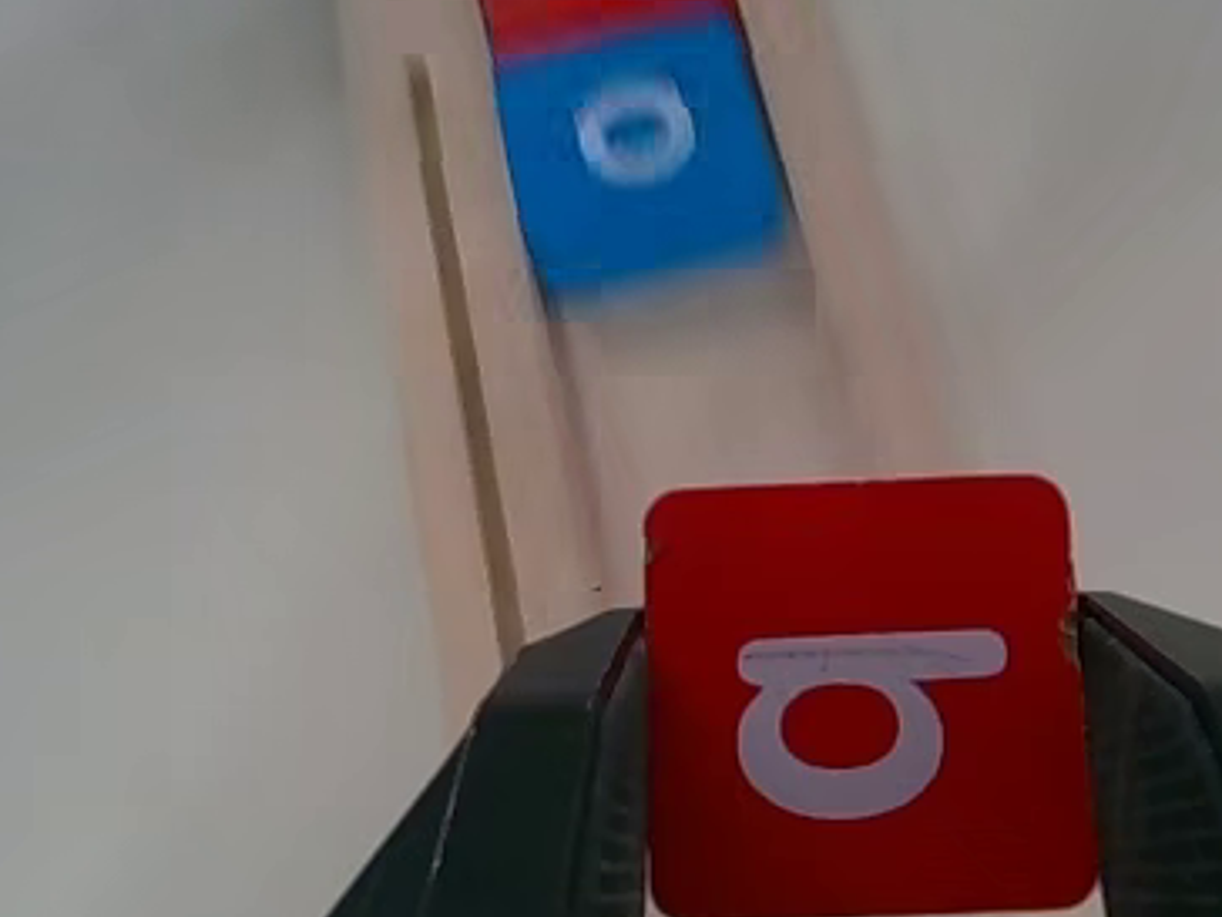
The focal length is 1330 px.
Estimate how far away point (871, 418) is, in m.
0.160
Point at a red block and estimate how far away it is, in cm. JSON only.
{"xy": [864, 656], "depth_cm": 9.7}
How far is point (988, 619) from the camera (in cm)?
9.8
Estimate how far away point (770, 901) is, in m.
0.094
